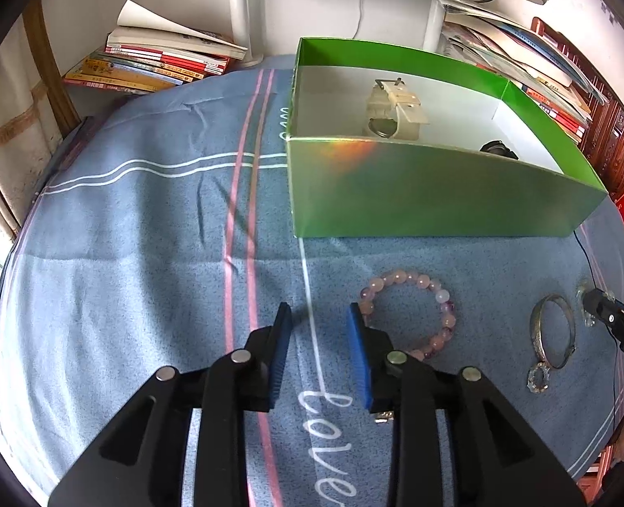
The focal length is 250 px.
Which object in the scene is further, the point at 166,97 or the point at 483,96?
the point at 166,97

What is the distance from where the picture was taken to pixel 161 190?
176 millimetres

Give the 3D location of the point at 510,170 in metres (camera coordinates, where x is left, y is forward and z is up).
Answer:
(-0.102, 0.094, 0.042)

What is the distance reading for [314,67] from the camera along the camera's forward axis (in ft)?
0.712

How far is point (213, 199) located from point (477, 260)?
0.193 m

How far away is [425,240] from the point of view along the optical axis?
0.153 m

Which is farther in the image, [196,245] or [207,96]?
[207,96]

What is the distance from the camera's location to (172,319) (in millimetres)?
125

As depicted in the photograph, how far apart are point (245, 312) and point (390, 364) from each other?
84 millimetres

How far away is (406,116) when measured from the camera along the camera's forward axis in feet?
0.463

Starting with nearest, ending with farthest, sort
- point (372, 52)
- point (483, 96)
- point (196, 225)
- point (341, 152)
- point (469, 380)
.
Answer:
point (469, 380)
point (341, 152)
point (196, 225)
point (372, 52)
point (483, 96)

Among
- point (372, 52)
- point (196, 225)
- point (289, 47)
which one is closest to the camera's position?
point (196, 225)

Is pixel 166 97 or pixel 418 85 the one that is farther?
pixel 166 97

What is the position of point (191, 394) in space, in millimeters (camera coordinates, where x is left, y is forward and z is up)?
(39, 65, -46)

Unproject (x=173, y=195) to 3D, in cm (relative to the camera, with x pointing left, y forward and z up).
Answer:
(11.1, 17.5, 4.6)

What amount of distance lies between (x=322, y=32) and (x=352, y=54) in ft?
0.861

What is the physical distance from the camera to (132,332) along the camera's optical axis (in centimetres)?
12.1

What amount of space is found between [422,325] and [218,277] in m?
0.120

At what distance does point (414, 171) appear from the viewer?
10.2 centimetres

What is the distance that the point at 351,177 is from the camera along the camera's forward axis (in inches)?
4.23

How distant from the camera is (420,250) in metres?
0.150

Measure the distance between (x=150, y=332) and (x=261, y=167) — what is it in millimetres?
143

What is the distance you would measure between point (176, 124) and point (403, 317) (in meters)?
0.294
